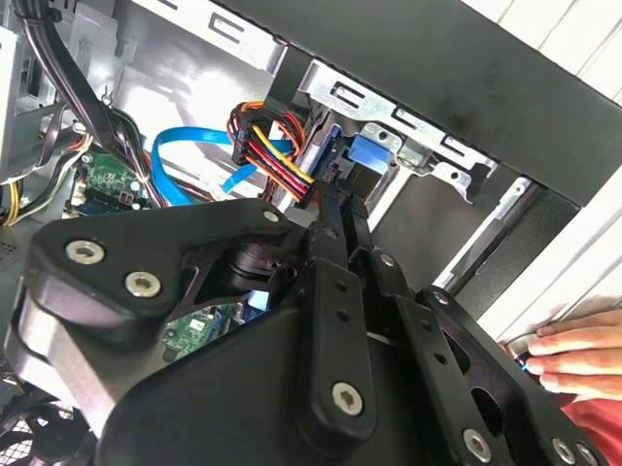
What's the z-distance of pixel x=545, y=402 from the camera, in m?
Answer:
About 0.089 metres.
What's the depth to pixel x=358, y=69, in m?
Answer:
About 0.130 metres.
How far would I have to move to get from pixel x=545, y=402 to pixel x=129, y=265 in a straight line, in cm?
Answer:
About 9.7 centimetres.
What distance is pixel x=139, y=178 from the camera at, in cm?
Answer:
About 25.5 centimetres.
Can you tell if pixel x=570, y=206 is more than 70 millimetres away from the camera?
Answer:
Yes.
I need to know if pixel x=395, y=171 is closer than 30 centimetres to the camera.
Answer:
Yes.
